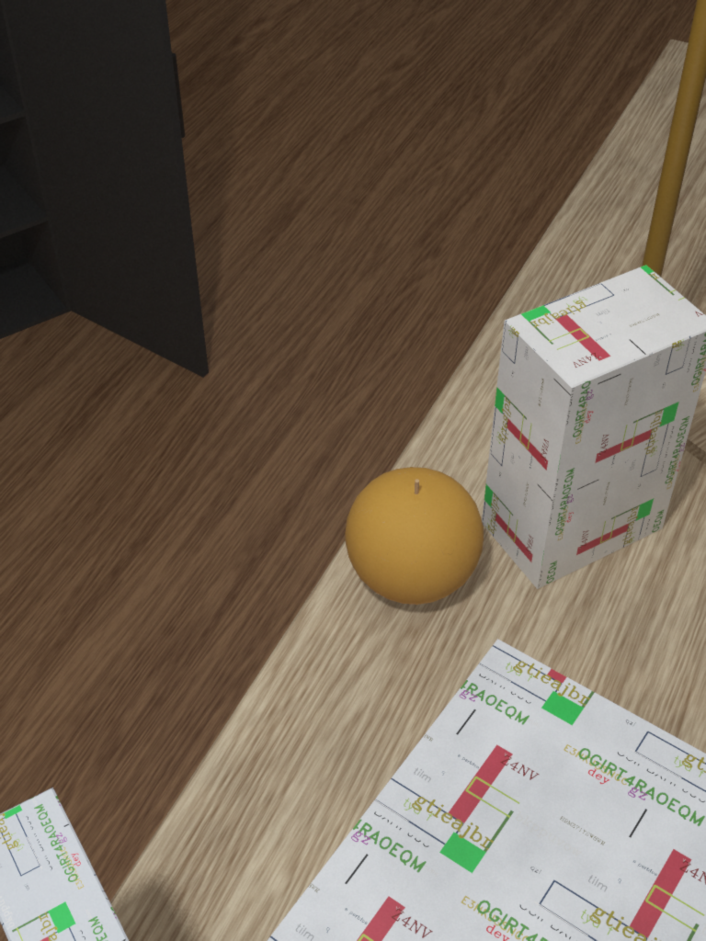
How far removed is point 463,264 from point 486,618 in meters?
1.531

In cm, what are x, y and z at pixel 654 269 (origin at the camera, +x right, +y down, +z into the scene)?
(18.8, -12.6, 78.8)

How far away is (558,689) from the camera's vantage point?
0.723 metres

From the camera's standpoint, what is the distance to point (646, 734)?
2.306 feet

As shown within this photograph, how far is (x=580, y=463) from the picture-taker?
2.299 ft

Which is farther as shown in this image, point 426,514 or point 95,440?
point 95,440

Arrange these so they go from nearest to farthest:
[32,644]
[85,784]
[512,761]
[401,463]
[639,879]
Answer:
1. [639,879]
2. [512,761]
3. [401,463]
4. [85,784]
5. [32,644]

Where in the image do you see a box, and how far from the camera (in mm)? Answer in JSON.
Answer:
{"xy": [591, 422], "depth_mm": 679}

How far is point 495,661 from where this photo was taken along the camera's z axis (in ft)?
2.416

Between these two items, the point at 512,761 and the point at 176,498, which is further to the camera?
the point at 176,498

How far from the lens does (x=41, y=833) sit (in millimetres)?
469

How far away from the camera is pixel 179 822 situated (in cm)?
66.7

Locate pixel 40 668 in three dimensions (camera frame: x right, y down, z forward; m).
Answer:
(-0.406, 0.258, 1.640)

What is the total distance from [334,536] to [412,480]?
3.493 ft

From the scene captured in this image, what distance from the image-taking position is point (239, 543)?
1783mm

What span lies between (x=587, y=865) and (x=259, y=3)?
2574mm

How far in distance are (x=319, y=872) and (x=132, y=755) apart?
0.951 metres

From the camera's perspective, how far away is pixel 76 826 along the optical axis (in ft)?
4.884
